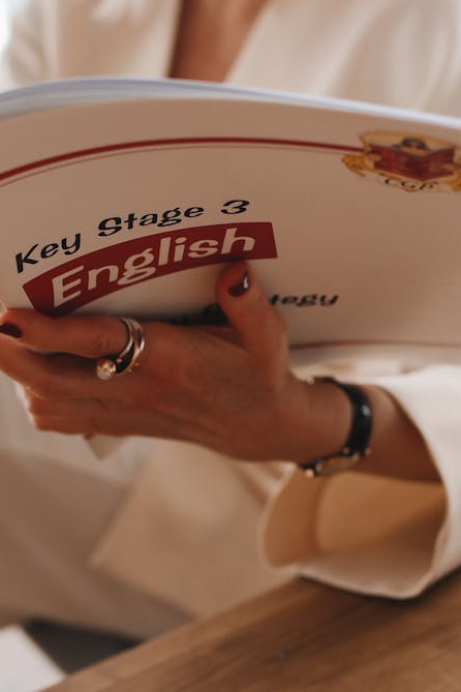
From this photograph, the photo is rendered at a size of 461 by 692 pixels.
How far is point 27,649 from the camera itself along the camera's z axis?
5.51 ft

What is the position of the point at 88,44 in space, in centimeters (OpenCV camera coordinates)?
(-16, -33, 120)

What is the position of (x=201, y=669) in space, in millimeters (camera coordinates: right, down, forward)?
(-17, 186, 650)

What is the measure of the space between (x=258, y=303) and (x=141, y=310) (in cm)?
7

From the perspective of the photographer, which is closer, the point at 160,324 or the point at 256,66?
the point at 160,324

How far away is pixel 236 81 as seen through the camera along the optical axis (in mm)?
1009

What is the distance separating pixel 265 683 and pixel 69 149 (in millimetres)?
324

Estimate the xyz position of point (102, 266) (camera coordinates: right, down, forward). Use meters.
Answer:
(-0.07, -0.04, 0.57)

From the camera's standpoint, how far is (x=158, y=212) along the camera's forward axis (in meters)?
0.55

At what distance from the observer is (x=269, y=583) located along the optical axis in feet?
3.14

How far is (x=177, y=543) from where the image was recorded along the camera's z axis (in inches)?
38.4

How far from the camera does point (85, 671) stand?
0.66 meters

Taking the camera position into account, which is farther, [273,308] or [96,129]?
[273,308]

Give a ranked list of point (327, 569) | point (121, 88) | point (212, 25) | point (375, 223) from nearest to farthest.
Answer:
point (121, 88), point (375, 223), point (327, 569), point (212, 25)

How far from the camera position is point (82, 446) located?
982 mm

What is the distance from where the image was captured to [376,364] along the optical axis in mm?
960

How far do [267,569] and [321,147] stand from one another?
50 centimetres

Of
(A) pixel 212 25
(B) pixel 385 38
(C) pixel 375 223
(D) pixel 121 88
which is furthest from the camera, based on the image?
(A) pixel 212 25

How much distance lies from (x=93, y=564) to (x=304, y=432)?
0.36m

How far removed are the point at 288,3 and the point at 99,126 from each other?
23.5 inches

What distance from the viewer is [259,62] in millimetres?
1013

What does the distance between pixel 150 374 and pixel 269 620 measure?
0.18 metres
